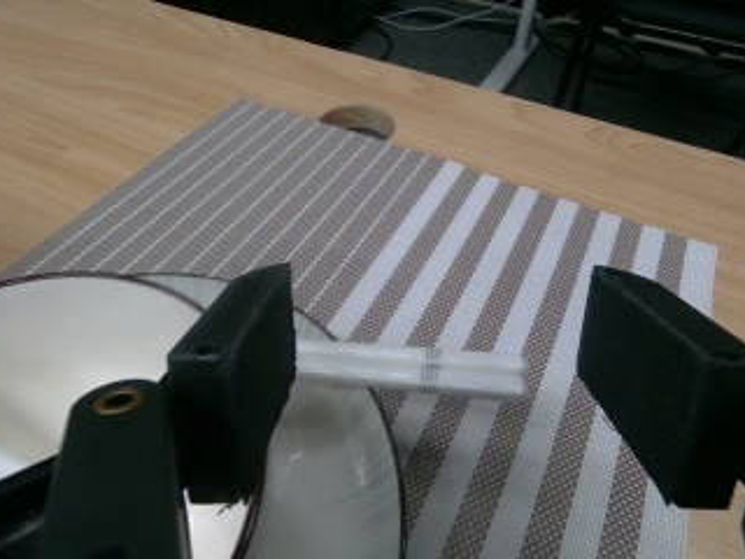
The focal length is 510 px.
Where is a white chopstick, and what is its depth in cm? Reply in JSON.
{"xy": [427, 369], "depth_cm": 16.3}
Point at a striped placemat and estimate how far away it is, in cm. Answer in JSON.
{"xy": [441, 257], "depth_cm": 24.7}
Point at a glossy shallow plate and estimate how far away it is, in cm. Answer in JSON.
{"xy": [5, 350], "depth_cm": 13.6}
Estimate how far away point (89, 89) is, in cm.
34.4
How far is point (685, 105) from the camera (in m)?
1.479
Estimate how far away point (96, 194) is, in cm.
27.3
